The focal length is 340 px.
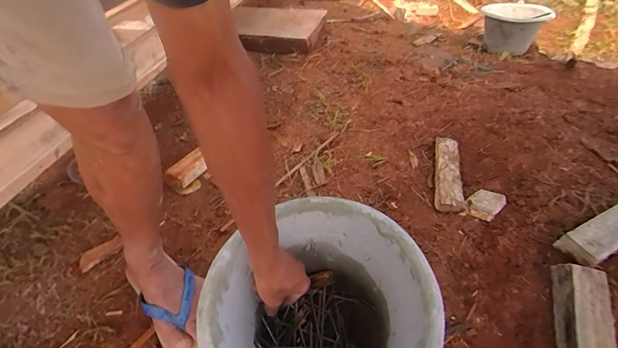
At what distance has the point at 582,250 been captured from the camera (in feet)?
1.798

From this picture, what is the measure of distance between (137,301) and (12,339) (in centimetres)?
20.7

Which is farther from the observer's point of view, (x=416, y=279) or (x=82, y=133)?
(x=416, y=279)

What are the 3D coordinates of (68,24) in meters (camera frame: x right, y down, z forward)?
(-0.201, -0.125, 0.283)

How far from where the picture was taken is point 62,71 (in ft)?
0.936

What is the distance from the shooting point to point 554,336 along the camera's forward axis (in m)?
0.497

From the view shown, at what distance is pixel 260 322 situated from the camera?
52.5 centimetres

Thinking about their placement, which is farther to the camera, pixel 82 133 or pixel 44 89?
pixel 82 133

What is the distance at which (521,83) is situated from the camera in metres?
1.011

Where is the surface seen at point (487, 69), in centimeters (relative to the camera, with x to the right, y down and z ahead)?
(60.8, -35.5, 115.2)

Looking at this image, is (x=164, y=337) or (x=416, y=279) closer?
(x=416, y=279)

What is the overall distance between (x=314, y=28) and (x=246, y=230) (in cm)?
120.8

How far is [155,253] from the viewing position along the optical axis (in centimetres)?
57.2

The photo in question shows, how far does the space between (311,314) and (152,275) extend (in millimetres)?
276

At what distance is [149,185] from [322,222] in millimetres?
246

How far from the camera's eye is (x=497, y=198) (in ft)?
2.322

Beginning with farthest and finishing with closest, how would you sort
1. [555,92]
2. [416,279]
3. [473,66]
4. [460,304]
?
[473,66]
[555,92]
[460,304]
[416,279]

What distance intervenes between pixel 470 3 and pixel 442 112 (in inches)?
51.97

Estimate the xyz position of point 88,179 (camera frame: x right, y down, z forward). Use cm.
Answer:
(-27.8, 0.7, 42.7)

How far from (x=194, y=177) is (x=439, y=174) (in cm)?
61.2

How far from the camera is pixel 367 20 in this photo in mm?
1706

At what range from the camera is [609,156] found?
742 millimetres

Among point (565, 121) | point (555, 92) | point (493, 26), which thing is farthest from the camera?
point (493, 26)
